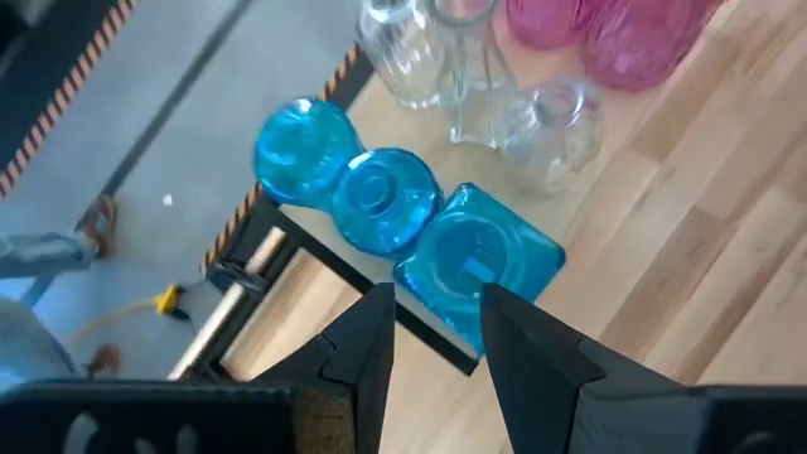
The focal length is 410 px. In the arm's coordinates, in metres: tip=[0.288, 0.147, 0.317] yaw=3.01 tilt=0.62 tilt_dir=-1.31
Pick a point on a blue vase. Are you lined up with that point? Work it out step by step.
Blue vase: at (307, 146)
Spot straight below the gripper: (501, 314)
Gap right in the image ~ -0.094 m
Gap up in the image ~ 0.094 m
Image right, in the arm's axes = (cos(yaw), sin(yaw)) = (cos(3.01), sin(3.01)) = (-0.991, 0.131)
Image up, in the arm's axes = (-sin(yaw), cos(yaw)) = (-0.131, -0.991)
Move = gap right * image right + gap up * image up = -0.094 * (-0.991, 0.131) + 0.094 * (-0.131, -0.991) = (0.081, -0.105) m
Target = tip + move = (0.288, 0.147) + (0.081, -0.105) = (0.369, 0.042) m
Length of the move = sqrt(0.081**2 + (-0.105)**2) = 0.133 m
Lined up (within 0.02 m)? 0.133 >= 0.02, so no
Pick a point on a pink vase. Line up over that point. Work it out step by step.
Pink vase: at (643, 32)
Spot straight below the gripper: (501, 314)
Gap right in the image ~ 0.106 m
Gap up in the image ~ 0.171 m
Image right, in the arm's axes = (cos(yaw), sin(yaw)) = (cos(3.01), sin(3.01)) = (-0.991, 0.131)
Image up, in the arm's axes = (-sin(yaw), cos(yaw)) = (-0.131, -0.991)
Move = gap right * image right + gap up * image up = 0.106 * (-0.991, 0.131) + 0.171 * (-0.131, -0.991) = (-0.127, -0.156) m
Target = tip + move = (0.288, 0.147) + (-0.127, -0.156) = (0.161, -0.009) m
Length of the move = sqrt((-0.127)**2 + (-0.156)**2) = 0.201 m
Lined up before the move (within 0.02 m)? 0.201 >= 0.02, so no
